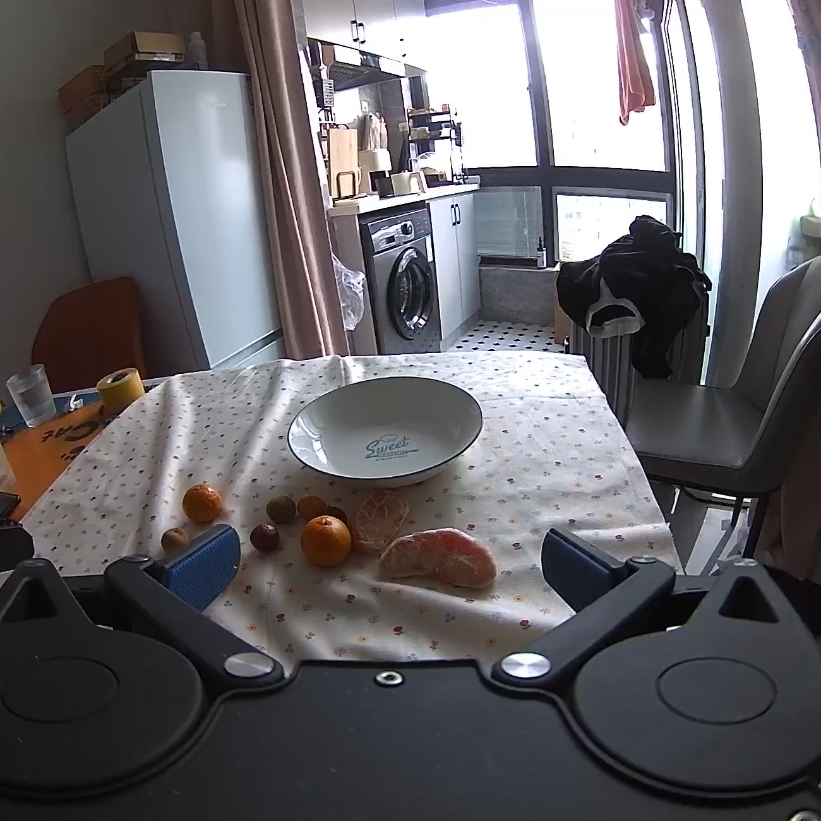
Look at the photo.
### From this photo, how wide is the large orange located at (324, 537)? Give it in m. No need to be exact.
~0.04 metres

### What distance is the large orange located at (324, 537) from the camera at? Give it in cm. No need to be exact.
~35 centimetres

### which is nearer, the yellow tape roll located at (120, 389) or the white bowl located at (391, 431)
the white bowl

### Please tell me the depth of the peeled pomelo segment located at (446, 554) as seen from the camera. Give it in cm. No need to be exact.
~33 centimetres

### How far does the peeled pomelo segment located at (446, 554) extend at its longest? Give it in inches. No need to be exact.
~3 inches

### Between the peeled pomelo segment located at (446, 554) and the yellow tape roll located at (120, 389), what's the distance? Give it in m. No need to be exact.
~0.59 metres

